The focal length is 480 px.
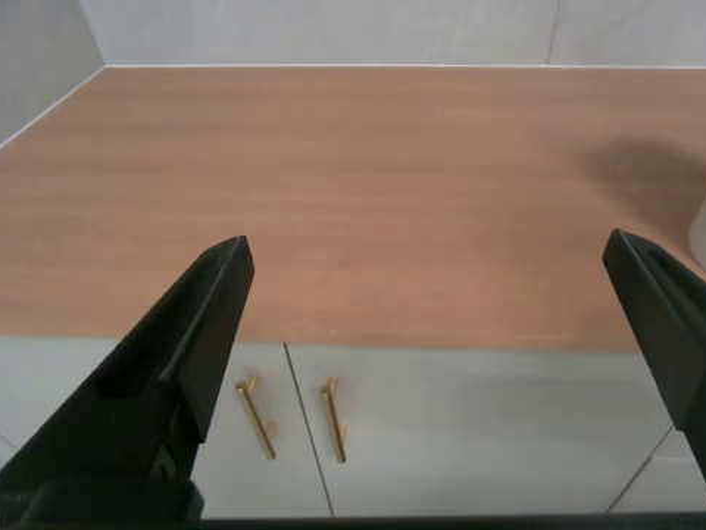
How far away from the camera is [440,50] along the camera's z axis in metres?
0.81

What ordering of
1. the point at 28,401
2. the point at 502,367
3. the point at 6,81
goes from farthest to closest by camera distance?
the point at 6,81
the point at 28,401
the point at 502,367

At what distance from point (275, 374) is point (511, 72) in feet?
2.14

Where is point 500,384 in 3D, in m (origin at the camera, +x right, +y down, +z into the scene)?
(0.139, 0.113, 0.440)

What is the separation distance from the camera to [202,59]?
34.45 inches

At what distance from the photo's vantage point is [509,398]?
458 millimetres

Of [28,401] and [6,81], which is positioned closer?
[28,401]

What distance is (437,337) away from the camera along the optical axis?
1.261 feet

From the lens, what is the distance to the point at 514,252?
455 mm

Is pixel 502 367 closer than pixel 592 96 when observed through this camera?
Yes

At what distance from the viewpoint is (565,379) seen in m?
0.42

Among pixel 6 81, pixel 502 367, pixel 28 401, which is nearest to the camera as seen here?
pixel 502 367

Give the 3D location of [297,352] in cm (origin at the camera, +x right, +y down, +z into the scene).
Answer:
(-4.7, 7.6, 42.4)

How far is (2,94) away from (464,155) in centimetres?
63.0

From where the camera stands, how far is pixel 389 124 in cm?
67.2

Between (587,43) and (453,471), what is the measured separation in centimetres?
70.9

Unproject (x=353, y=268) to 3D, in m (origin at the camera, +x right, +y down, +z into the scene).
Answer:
(0.001, 0.003, 0.451)

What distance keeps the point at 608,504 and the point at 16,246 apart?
0.79 m

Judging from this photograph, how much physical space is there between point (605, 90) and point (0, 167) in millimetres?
869

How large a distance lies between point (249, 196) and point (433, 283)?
244 mm

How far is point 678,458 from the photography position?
0.53 m

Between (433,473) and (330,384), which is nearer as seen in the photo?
(330,384)

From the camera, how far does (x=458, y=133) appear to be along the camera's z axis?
25.38 inches
